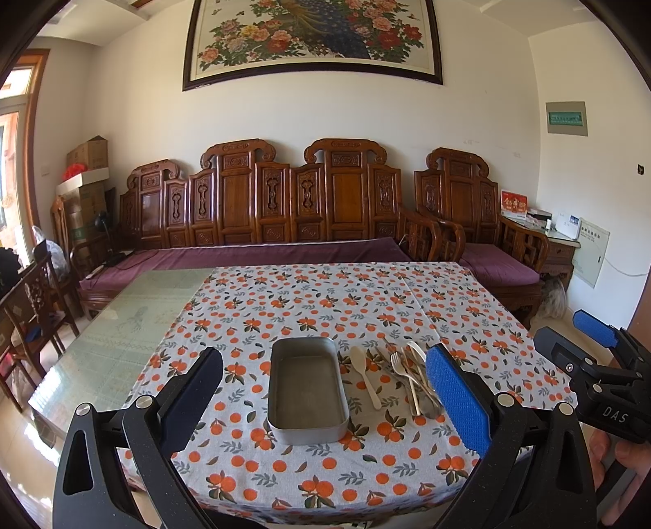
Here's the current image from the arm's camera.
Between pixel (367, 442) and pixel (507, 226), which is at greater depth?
pixel (507, 226)
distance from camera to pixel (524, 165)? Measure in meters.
1.483 m
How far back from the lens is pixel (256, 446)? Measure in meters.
0.305 m
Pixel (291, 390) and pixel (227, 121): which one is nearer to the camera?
pixel (291, 390)
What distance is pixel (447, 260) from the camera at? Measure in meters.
1.176 m
